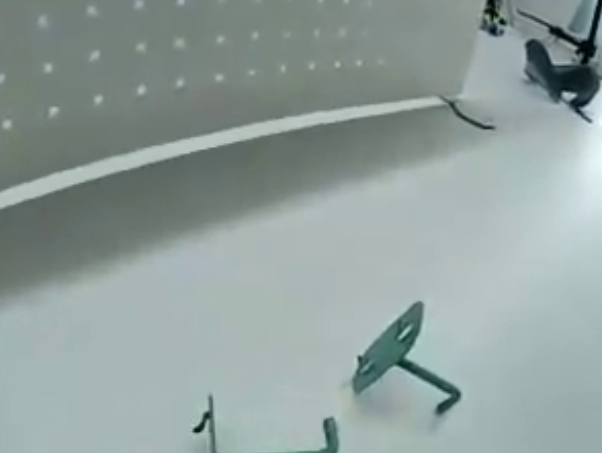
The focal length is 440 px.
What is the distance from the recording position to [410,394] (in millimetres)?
165

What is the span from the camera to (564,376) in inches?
7.45

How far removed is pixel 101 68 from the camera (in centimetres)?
20.1

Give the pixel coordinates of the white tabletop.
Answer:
(7, 331)

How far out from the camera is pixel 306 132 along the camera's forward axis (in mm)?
324

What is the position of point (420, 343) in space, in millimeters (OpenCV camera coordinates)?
(56, 51, 188)

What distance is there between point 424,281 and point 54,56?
0.723 ft

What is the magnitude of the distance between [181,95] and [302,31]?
0.316 ft

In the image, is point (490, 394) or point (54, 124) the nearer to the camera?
point (490, 394)

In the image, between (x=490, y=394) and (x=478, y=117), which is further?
(x=478, y=117)

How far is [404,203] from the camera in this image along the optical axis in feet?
0.896

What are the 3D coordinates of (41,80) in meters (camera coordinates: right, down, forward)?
(-0.125, -0.079, 0.182)

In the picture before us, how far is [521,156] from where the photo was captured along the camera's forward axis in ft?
1.294

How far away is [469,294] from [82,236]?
0.204 metres

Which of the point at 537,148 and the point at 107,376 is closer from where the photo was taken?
the point at 107,376

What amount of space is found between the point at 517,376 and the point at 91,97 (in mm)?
260

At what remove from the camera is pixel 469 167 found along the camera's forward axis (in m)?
0.342

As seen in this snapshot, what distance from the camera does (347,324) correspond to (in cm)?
18.7
